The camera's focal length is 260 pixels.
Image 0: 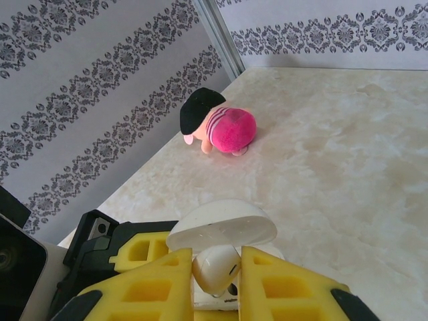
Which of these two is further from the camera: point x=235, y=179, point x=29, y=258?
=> Point x=235, y=179
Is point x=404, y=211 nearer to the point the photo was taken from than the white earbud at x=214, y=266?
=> No
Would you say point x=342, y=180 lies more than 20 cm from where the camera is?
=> Yes
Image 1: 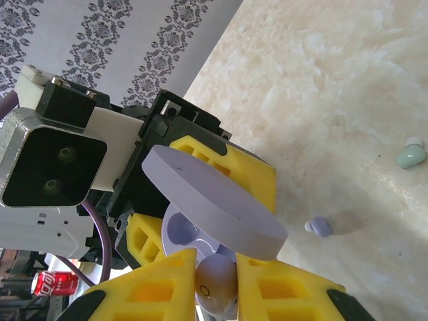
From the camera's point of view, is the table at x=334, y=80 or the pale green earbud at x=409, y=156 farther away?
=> The table
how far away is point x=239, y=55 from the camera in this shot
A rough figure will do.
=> 48 cm
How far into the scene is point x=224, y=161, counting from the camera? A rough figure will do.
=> 12 cm
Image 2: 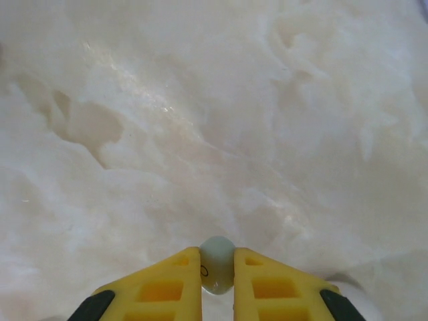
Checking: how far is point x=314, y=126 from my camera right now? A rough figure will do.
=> 13 cm
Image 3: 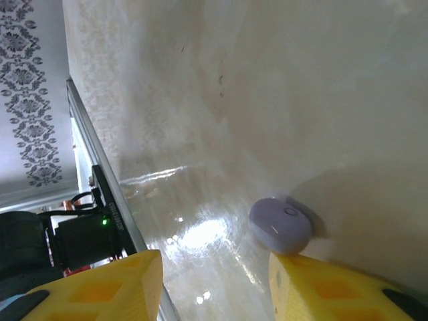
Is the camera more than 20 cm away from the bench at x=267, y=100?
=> No
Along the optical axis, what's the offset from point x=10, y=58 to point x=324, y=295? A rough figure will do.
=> -36 cm
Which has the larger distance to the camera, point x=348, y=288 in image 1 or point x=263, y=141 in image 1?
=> Point x=263, y=141 in image 1
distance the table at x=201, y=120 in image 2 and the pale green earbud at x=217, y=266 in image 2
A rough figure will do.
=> 7 cm
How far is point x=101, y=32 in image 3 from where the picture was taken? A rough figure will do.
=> 24 cm
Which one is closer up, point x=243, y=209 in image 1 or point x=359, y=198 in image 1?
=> Point x=243, y=209 in image 1
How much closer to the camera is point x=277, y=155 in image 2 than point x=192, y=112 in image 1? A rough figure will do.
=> 4 cm
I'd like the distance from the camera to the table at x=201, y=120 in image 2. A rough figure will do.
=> 13 cm
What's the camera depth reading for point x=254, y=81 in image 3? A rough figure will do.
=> 9 cm
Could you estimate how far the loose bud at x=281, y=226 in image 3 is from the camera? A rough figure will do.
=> 8 cm
